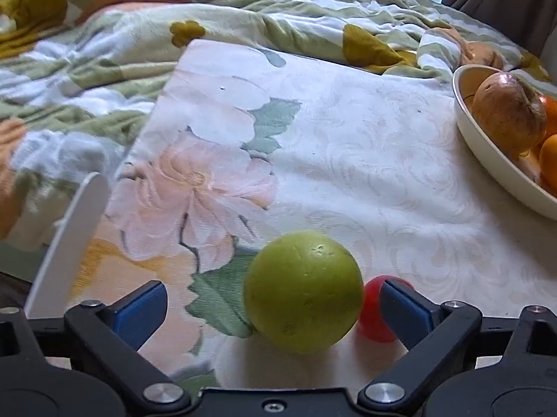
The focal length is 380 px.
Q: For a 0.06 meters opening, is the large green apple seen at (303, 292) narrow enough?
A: yes
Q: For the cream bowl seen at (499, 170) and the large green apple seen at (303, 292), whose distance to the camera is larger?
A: the cream bowl
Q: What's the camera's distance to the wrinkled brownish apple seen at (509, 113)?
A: 0.239 meters
